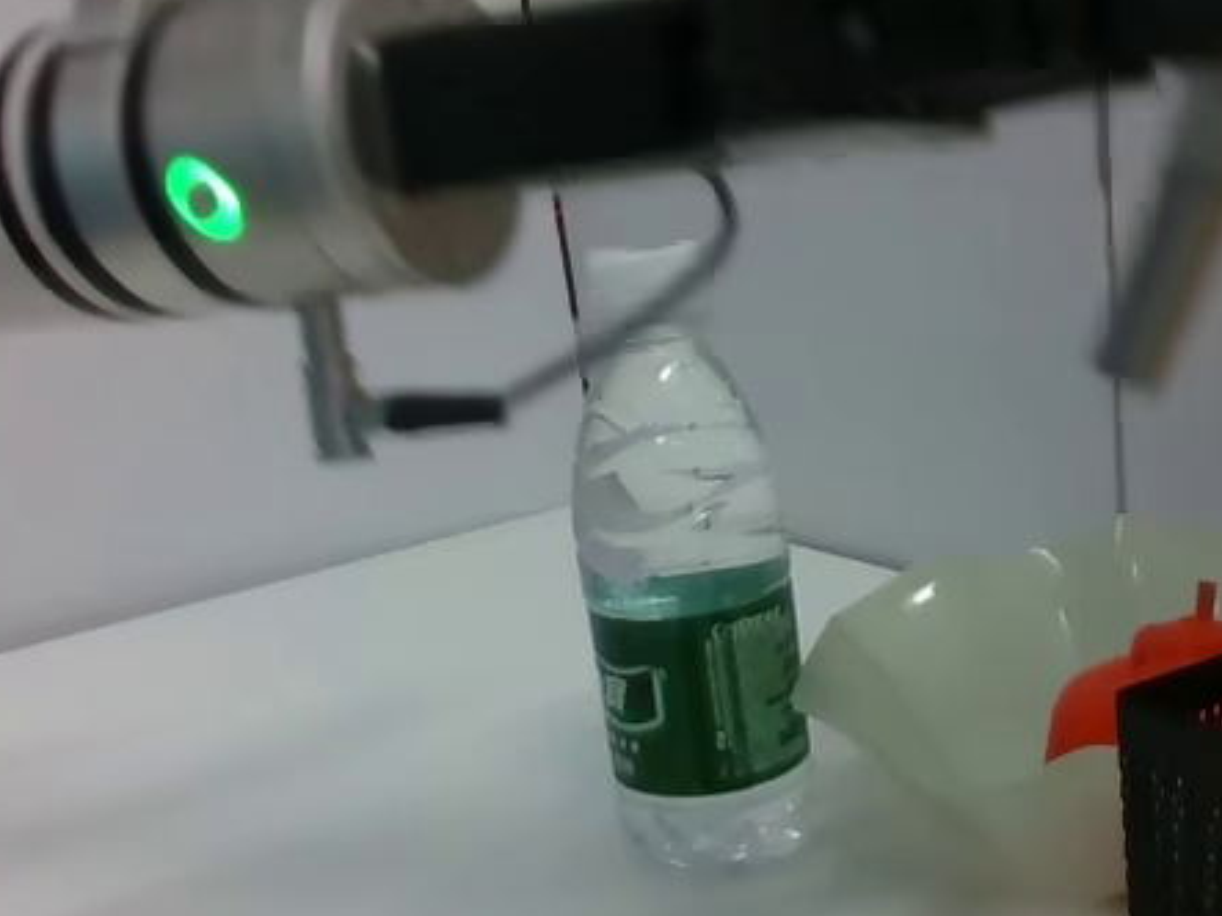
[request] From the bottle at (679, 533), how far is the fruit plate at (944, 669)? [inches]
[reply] 5.0
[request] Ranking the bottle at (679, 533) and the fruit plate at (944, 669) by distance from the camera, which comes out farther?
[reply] fruit plate
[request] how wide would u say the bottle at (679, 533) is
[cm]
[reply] 5.6
